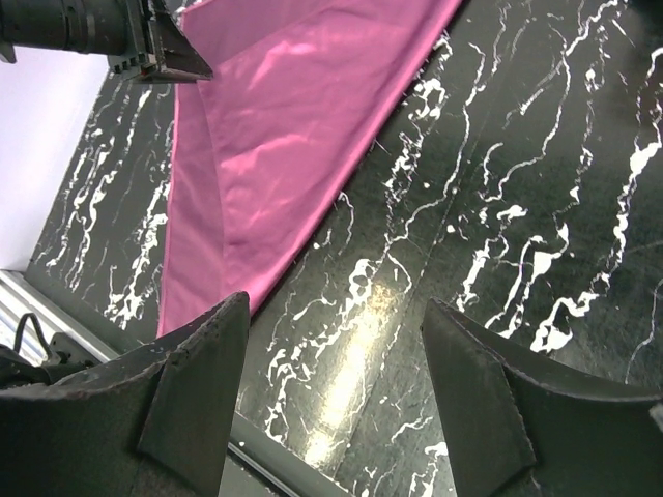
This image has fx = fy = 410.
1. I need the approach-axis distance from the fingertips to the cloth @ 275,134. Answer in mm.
Still 328 millimetres.
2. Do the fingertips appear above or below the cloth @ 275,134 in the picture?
The fingertips appear below the cloth @ 275,134 in the picture.
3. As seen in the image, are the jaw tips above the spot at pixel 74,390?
Yes.
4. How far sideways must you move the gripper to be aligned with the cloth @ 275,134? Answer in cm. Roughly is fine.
7 centimetres to the left, approximately.
